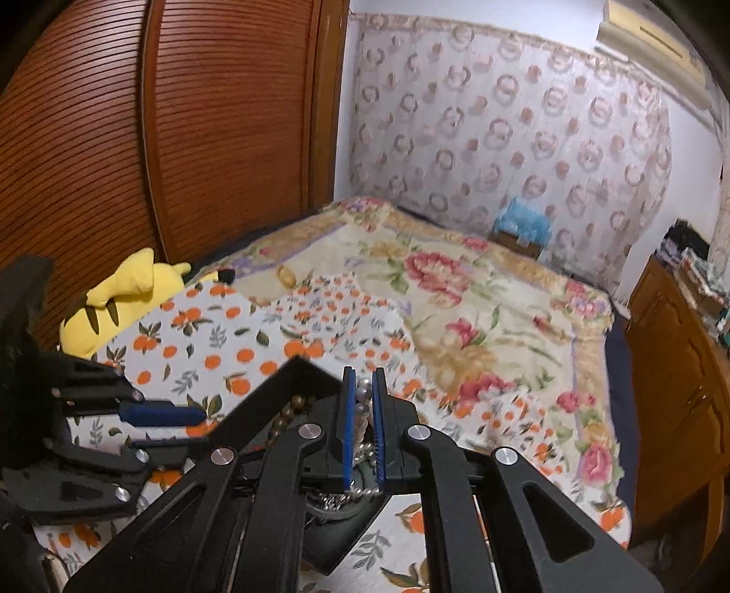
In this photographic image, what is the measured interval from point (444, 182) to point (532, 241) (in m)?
0.728

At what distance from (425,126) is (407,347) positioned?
1.697 meters

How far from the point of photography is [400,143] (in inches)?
69.71

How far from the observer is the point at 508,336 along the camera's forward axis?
2.480 feet

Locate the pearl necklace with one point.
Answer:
(363, 406)

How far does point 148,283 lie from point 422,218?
4.032ft

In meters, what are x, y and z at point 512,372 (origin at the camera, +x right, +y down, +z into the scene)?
(0.386, 0.168, 0.647)

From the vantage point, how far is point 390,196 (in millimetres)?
2051

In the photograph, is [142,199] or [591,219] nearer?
[142,199]

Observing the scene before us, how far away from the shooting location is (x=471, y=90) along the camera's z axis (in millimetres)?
1300

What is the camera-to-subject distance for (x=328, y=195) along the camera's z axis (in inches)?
84.53

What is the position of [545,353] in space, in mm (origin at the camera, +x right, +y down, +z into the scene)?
(544, 136, 709)

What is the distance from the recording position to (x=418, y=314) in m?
0.801

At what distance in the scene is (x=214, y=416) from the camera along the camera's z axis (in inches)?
9.21

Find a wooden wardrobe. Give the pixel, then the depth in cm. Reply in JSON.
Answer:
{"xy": [183, 137], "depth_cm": 60.8}

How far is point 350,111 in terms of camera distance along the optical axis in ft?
5.874

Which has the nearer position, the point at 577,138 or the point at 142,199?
the point at 142,199

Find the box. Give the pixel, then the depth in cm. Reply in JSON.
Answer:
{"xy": [292, 379], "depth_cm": 23.7}

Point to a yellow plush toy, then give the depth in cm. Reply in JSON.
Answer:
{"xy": [128, 292], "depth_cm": 47.9}

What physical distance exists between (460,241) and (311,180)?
754 mm

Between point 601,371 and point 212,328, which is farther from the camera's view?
point 601,371
